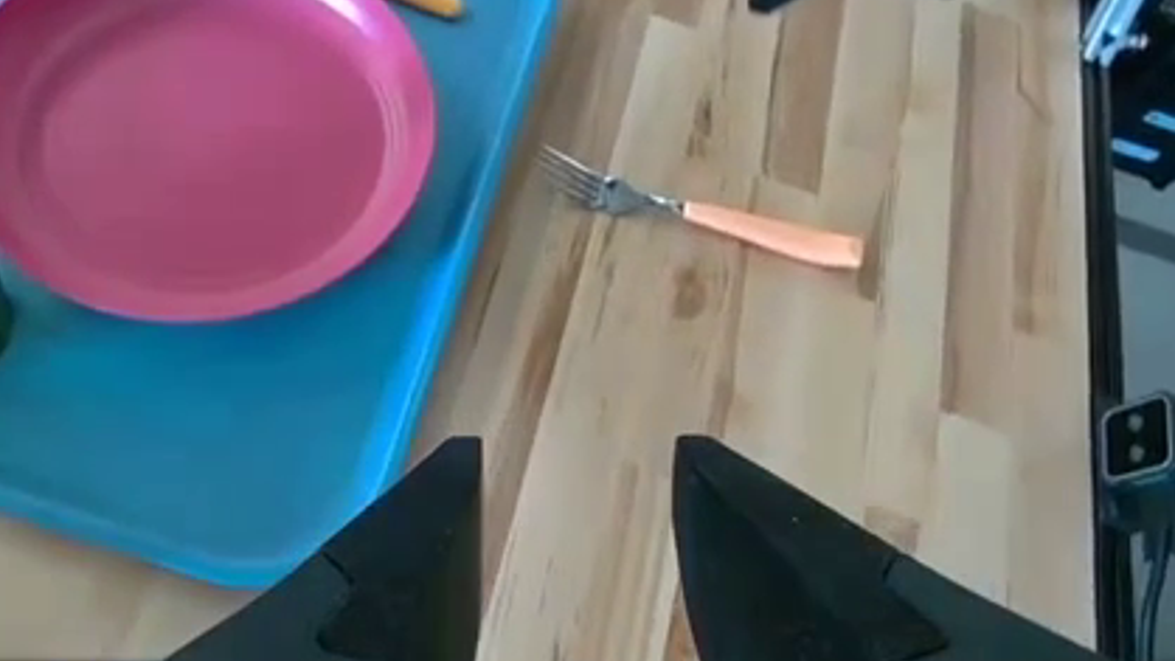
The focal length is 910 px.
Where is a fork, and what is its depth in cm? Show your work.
Location: (827, 248)
Opposite edges: (542, 170), (860, 263)
Apparent size = sqrt((860 - 542)^2 + (263 - 170)^2) = 331 px
True size ≈ 20.4 cm
Distance from the camera = focal length * true size / apparent size = 910 * 20.4 / 331 = 56.1 cm
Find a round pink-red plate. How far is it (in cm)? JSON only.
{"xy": [192, 113], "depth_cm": 51.2}
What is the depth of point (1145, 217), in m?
1.628
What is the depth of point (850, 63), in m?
0.636
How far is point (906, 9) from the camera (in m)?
0.671
